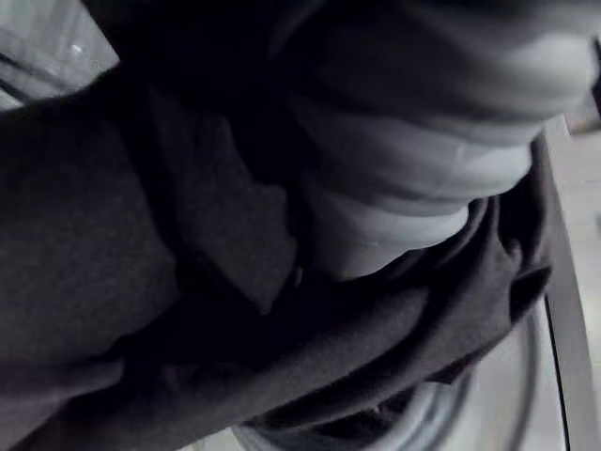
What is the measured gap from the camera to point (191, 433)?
7.0cm

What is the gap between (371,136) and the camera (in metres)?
0.053

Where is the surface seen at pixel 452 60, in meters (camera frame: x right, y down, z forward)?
(0.024, -0.029, 0.048)

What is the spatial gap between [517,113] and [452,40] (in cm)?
1.6

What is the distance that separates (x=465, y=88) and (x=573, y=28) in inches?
0.62

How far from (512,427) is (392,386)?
21.1 centimetres

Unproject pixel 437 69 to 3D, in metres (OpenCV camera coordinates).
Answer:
(0.022, -0.027, 0.048)

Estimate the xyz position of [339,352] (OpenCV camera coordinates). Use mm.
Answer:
(8, 30, 72)

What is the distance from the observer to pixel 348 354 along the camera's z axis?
72mm

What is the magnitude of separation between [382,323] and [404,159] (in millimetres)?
41

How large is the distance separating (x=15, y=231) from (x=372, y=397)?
0.115 meters

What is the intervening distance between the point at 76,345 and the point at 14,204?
0.098 feet

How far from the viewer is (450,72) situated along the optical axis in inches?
1.96

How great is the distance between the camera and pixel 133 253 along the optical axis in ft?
0.195

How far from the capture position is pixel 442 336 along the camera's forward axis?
0.076 m

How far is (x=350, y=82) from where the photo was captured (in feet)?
0.159

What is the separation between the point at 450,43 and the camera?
0.145ft

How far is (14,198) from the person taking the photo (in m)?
0.053
